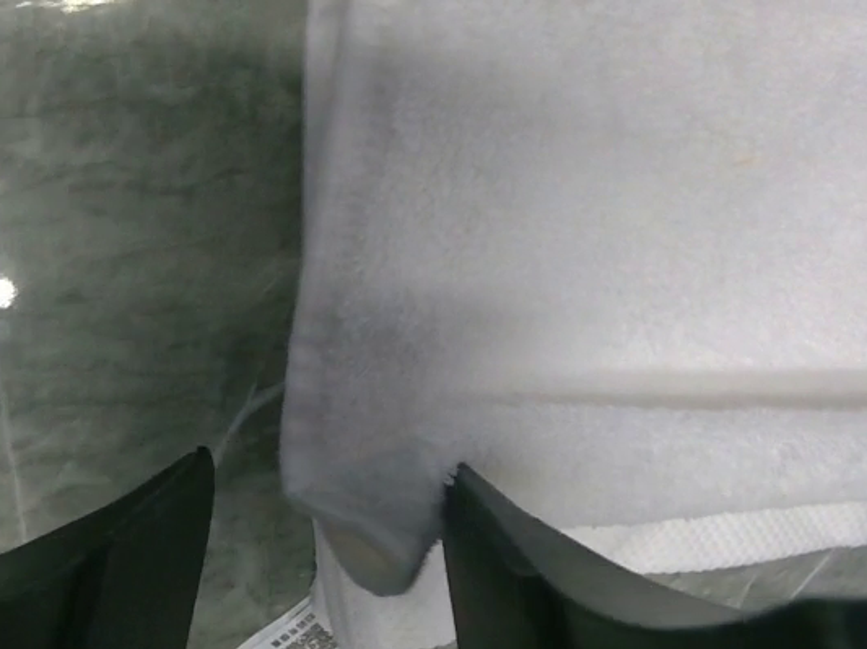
**Question:** right shift needed to reach the white towel near (589, 269)?
[a] Yes
[b] No
**Answer:** [a] Yes

**Question:** Tell me the along-axis distance from the gripper's tips to the white towel near (589, 269).
[a] 22 mm
[b] 79 mm
[c] 41 mm
[d] 151 mm
**Answer:** [c] 41 mm

